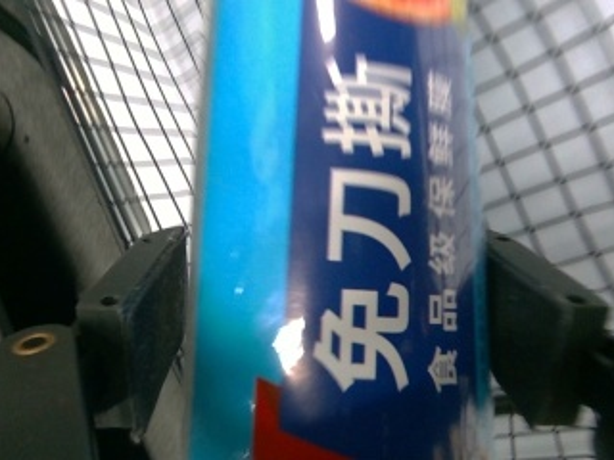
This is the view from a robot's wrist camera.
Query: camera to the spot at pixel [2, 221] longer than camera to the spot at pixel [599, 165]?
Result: yes
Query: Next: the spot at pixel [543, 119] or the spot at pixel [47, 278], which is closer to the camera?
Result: the spot at pixel [543, 119]
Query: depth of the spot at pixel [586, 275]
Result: approximately 14.7 cm
